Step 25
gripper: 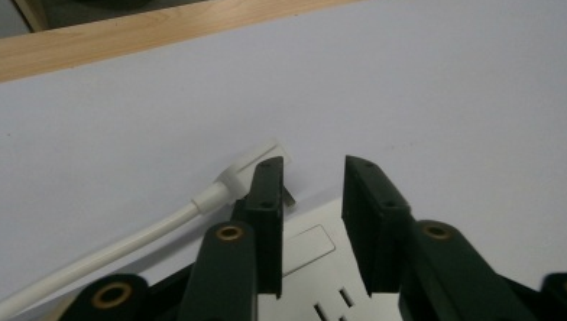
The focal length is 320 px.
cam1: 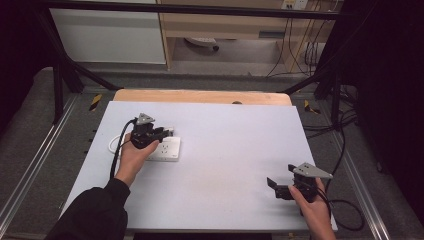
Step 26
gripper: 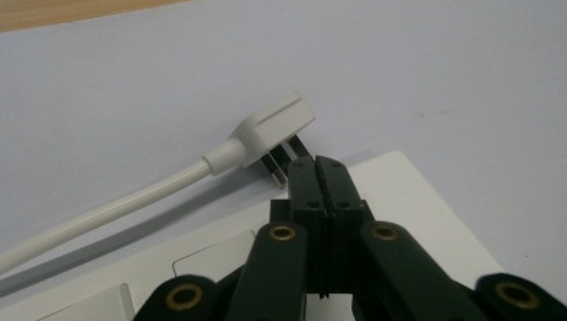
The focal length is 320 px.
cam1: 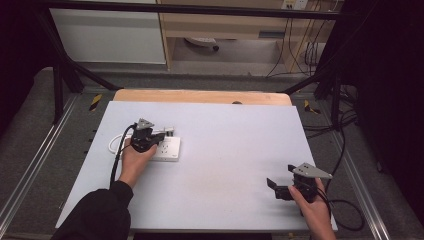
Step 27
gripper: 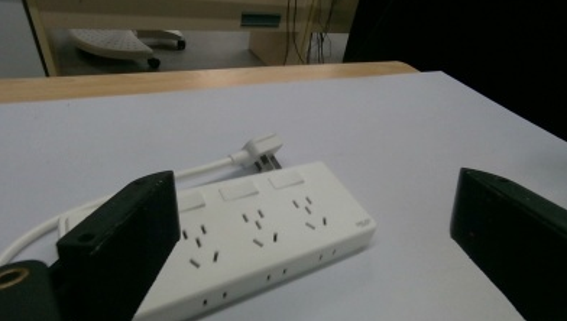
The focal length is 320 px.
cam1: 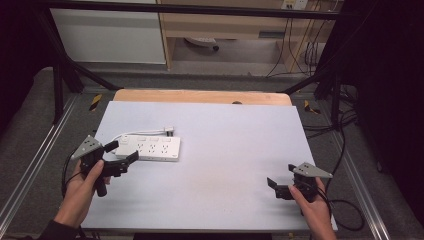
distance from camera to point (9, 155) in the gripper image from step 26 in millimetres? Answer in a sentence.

Point (9, 155) in the gripper image from step 26 is at a depth of 151 mm.

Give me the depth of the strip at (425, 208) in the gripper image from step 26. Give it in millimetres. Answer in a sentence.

The strip at (425, 208) in the gripper image from step 26 is at a depth of 127 mm.

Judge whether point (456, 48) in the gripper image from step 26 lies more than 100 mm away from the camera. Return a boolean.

true

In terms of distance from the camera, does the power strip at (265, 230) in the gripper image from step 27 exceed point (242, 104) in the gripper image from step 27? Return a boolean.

false

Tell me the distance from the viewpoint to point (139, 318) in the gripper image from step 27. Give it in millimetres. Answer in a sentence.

Seen from the camera, point (139, 318) in the gripper image from step 27 lies at a depth of 170 mm.

